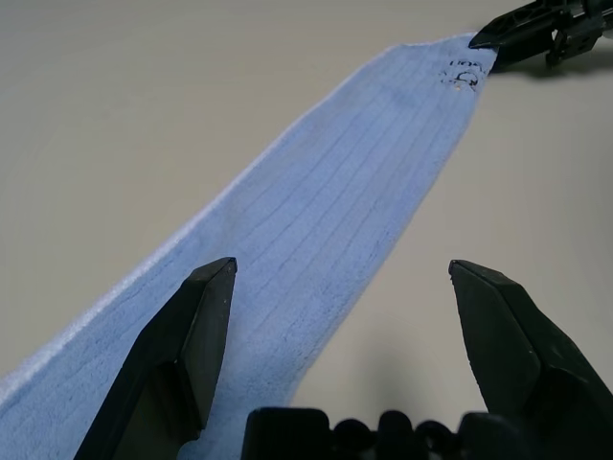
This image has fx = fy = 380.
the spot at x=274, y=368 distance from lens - 15.7 cm.
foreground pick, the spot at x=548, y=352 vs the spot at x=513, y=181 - The spot at x=548, y=352.
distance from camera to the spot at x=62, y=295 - 17.5 cm.
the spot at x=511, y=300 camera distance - 8.7 cm.
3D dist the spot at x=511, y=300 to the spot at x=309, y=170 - 15.9 cm.
